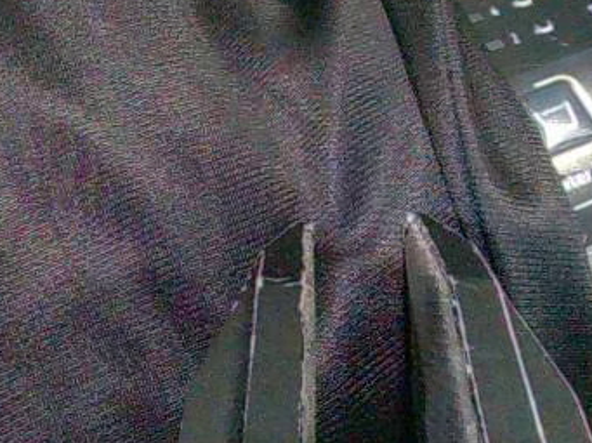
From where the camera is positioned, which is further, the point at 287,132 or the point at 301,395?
the point at 287,132

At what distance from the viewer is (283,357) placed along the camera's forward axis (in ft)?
0.259

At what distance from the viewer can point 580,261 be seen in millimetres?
115

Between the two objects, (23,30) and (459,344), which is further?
(23,30)

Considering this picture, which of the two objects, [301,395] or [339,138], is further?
[339,138]

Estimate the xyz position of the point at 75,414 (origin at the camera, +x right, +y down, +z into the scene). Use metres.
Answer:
(-0.032, 0.027, 0.101)

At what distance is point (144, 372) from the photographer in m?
0.104

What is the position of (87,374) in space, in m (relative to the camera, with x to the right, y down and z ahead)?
(-0.031, 0.022, 0.103)

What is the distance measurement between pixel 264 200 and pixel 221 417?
45 millimetres

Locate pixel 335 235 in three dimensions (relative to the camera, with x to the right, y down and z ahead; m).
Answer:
(0.006, 0.002, 0.111)

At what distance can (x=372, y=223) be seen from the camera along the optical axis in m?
0.112

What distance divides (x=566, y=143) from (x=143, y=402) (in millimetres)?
84

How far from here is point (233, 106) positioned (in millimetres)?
116

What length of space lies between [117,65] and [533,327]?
81 millimetres

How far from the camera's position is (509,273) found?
11.1cm

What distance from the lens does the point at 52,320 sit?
10.3 centimetres

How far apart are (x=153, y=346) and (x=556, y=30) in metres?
0.096

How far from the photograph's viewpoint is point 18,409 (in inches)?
3.93

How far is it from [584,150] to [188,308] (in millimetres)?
74

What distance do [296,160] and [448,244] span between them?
0.097ft

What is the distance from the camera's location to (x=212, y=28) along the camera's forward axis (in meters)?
0.123
